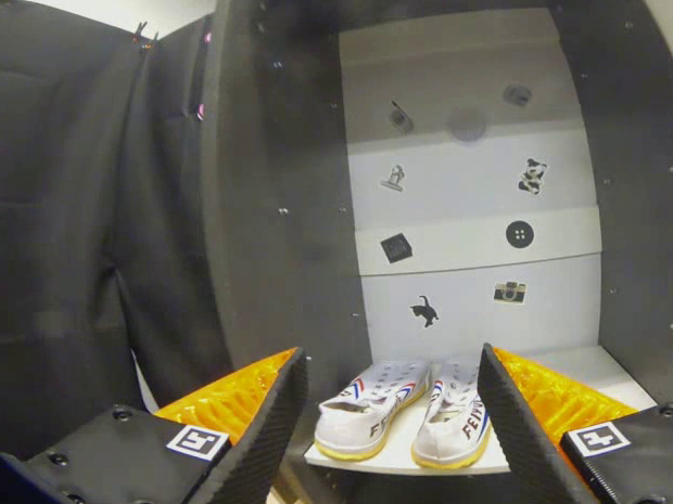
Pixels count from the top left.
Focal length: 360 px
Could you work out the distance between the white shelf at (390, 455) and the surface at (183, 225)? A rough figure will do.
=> 67 cm.
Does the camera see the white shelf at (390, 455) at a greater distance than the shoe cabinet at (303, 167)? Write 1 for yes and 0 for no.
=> 0
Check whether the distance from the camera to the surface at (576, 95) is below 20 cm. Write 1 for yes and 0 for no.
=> 0
